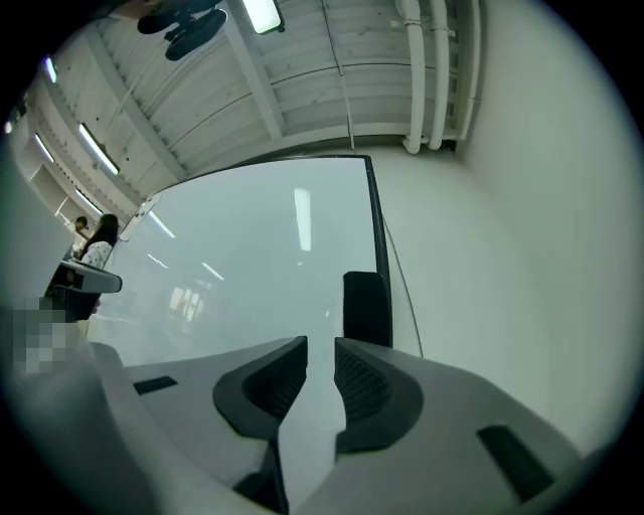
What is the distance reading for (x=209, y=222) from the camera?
0.325 meters

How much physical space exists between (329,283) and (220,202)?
0.377 metres

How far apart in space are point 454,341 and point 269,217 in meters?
0.669

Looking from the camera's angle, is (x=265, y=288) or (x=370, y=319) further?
(x=265, y=288)

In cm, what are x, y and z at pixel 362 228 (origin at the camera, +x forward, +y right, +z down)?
(27.2, 7.5, -5.9)

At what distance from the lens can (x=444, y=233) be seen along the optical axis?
1.957 feet

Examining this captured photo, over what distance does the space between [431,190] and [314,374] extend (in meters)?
1.059

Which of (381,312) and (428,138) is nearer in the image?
(381,312)

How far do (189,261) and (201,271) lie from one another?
56 millimetres

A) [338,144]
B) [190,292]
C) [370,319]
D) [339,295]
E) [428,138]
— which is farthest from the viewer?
[338,144]

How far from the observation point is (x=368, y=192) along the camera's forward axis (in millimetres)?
325

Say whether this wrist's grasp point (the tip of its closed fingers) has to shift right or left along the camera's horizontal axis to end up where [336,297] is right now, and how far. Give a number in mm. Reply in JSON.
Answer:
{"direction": "right", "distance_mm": 28}

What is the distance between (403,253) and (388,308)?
1.646ft

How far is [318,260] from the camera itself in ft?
0.808

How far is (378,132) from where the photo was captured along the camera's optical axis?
1030 millimetres

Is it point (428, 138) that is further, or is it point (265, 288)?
point (428, 138)

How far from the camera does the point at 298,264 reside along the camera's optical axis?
246 millimetres

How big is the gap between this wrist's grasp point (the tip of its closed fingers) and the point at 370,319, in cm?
8.5

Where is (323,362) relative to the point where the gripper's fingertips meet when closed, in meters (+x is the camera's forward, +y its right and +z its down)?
(0.065, 0.009, 0.076)

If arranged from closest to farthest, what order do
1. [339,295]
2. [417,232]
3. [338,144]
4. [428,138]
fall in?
[339,295] < [417,232] < [428,138] < [338,144]

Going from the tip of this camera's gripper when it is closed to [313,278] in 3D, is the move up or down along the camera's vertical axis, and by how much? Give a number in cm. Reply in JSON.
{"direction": "up", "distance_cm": 2.6}

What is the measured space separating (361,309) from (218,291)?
234 millimetres

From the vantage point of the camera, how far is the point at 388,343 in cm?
14.9

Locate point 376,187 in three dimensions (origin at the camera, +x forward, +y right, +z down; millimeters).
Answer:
(331, 131, -174)

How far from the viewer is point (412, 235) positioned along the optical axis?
625mm

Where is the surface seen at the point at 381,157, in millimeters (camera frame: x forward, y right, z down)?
(1045, 482, -834)

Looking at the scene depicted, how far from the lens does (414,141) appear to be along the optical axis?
0.898 meters
